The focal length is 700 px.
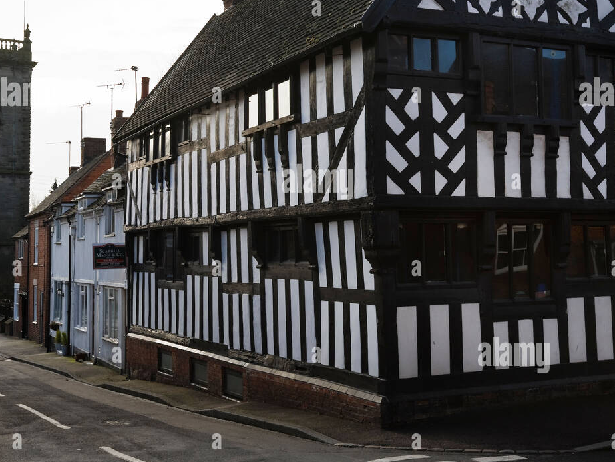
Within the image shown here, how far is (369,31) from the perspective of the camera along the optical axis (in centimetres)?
1082

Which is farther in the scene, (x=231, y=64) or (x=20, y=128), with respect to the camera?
(x=20, y=128)

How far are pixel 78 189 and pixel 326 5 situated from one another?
26313mm

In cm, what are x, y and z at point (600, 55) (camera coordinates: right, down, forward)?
(549, -330, 1303)

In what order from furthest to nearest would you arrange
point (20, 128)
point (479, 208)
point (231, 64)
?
point (20, 128)
point (231, 64)
point (479, 208)

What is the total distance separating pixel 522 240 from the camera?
12.5 meters

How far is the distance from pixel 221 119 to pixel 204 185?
1856 millimetres

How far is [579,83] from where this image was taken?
1252 cm

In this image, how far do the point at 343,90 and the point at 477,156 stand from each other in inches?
100

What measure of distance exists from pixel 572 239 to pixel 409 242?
3603mm

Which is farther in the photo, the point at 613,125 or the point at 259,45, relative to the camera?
the point at 259,45

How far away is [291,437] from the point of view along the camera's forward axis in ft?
38.1

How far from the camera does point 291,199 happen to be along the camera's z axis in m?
13.5

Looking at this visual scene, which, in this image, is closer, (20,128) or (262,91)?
(262,91)

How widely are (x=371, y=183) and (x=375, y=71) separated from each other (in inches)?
69.2

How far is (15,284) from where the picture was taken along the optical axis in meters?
45.3

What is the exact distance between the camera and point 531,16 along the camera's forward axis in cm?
1217

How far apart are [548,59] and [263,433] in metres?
8.24

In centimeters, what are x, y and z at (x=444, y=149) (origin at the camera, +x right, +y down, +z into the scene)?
(226, -136, 1157)

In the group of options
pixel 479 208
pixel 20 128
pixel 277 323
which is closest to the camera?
pixel 479 208

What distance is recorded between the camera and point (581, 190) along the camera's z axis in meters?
12.7

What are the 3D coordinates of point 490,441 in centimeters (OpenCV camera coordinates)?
(260, 296, 999)

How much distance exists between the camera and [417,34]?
11.5 meters
